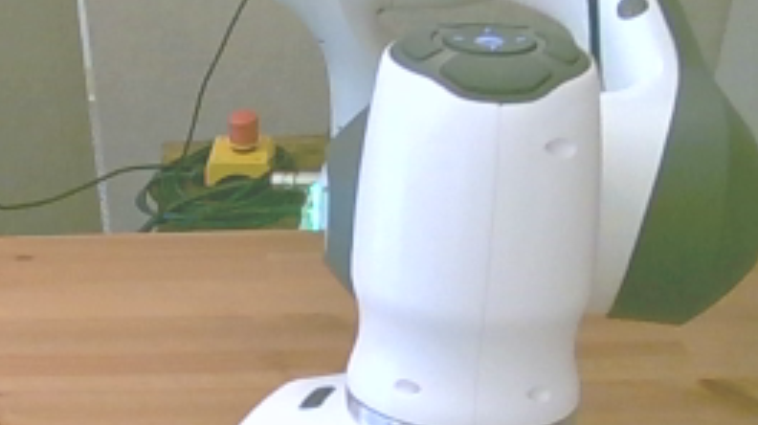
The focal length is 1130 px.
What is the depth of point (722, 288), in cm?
46.2
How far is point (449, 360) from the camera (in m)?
0.390
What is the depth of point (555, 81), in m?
0.367
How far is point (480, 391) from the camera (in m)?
0.390
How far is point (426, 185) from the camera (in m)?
0.373
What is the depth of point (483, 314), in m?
0.378
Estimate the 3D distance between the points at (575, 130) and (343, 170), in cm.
10.2
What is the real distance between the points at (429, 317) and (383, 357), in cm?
2.9
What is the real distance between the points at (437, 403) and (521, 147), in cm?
9.3
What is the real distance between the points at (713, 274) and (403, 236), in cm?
15.2
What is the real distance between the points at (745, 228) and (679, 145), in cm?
4.3
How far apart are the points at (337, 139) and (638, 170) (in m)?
0.120
